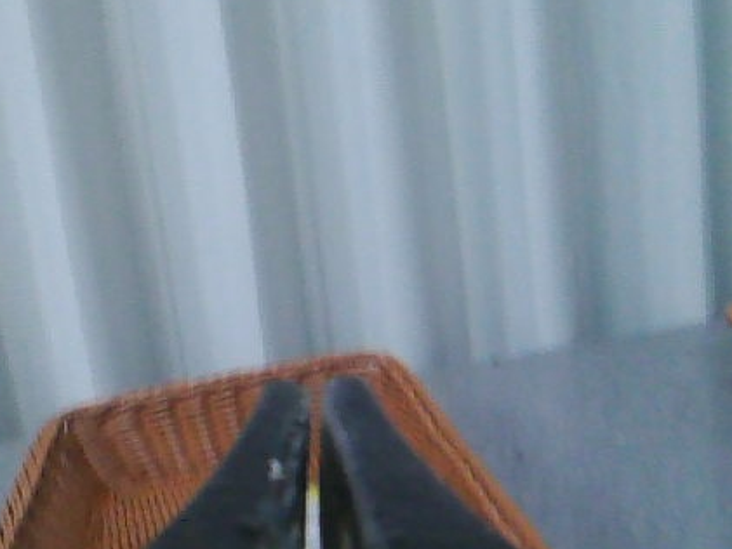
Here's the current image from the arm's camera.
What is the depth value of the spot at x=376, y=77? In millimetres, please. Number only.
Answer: 701
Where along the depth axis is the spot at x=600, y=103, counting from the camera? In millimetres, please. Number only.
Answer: 789
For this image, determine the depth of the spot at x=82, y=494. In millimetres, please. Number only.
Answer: 524
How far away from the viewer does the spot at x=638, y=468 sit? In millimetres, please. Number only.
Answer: 556
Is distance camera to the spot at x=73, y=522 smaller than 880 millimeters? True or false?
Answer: True
